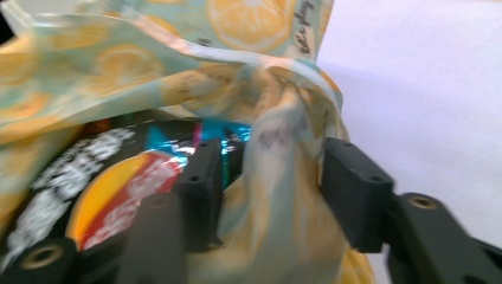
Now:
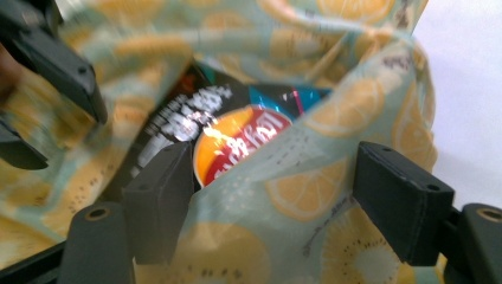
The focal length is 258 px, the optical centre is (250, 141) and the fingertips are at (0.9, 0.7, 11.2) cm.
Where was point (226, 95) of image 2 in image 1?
[127, 137]
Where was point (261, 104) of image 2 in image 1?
[157, 149]
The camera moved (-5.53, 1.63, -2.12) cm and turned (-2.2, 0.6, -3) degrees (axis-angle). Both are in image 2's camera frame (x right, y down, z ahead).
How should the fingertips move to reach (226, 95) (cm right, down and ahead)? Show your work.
Same point in image 1: (127, 137)
Lens distortion: small
Without the rotation = (127, 137) rotated by (2.2, -0.6, 3) degrees = (124, 120)
Disparity in x = 124 - 226 = -102 px
Pixels from centre = 124 - 250 = -126 px
Depth = (focal length * move right - pixels from centre * move ahead) / disparity = (258 * (-5.53) - (-126) * (-2.12)) / (-102) = (-1426.74 - 267.12) / (-102) = -1693.86 / (-102) = 16.6 cm
Right of the camera = (x - centre x) * depth / focal length = (226 - 250) * 16.6 / 258 = -1.5 cm
Down from the camera = (y - centre y) * depth / focal length = (95 - 141) * 16.6 / 258 = -3.0 cm
Offset = (right, down, depth) - fingertips = (-1.5, -3.0, 16.6) - (0.9, 0.7, 11.2) = (-2.4, -3.7, 5.4) cm
If I closed now, would that point be between the fingertips? no
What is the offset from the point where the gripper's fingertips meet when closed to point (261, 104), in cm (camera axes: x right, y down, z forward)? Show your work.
Same point in image 1: (157, 149)
Lens distortion: small
Without the rotation = (157, 149) rotated by (2.2, -0.6, 3) degrees = (154, 134)
Disparity in x = 154 - 261 = -107 px
Pixels from centre = 154 - 250 = -96 px
Depth = (focal length * move right - pixels from centre * move ahead) / disparity = (258 * (-5.53) - (-96) * (-2.12)) / (-107) = (-1426.74 - 203.52) / (-107) = -1630.26 / (-107) = 15.2 cm
Right of the camera = (x - centre x) * depth / focal length = (261 - 250) * 15.2 / 258 = 0.6 cm
Down from the camera = (y - centre y) * depth / focal length = (104 - 141) * 15.2 / 258 = -2.2 cm
Offset = (right, down, depth) - fingertips = (0.6, -2.2, 15.2) - (0.9, 0.7, 11.2) = (-0.3, -2.9, 4.0) cm
If I closed now, would that point be between the fingertips? no
